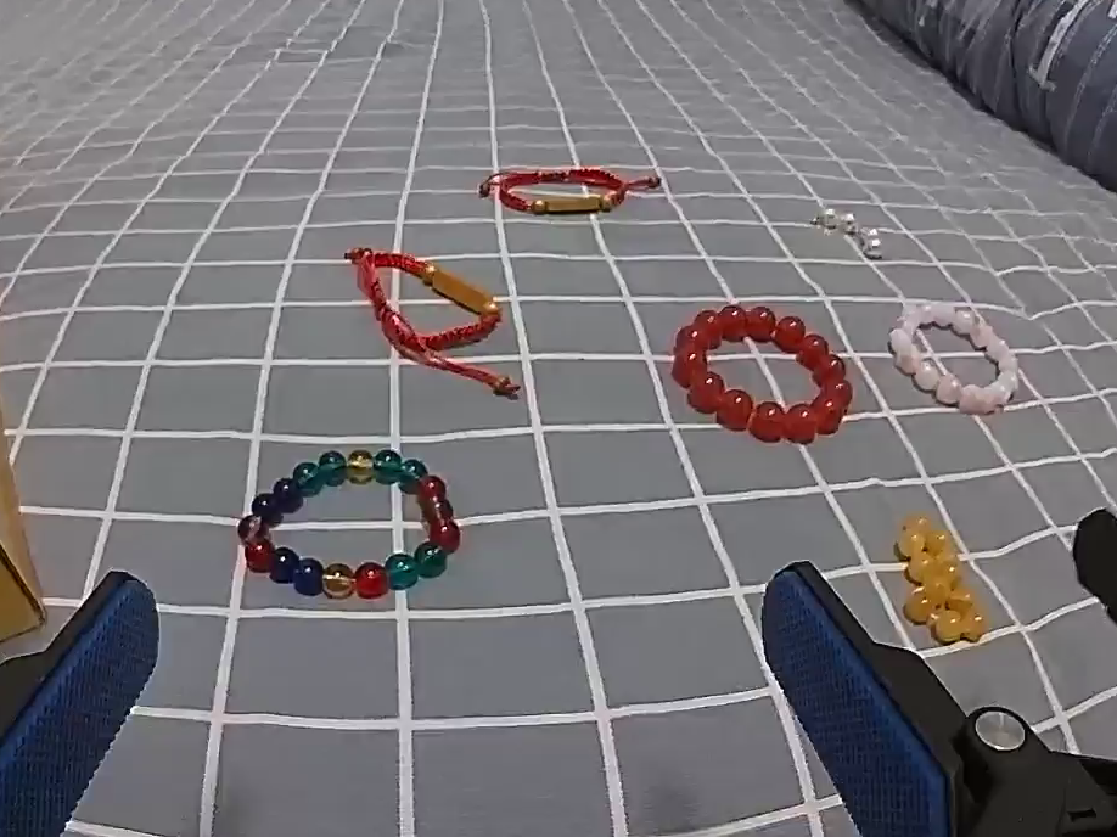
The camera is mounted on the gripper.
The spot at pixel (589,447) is 0 millimeters above the bed.
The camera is 181 millimeters above the bed.
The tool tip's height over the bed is 71 millimeters.
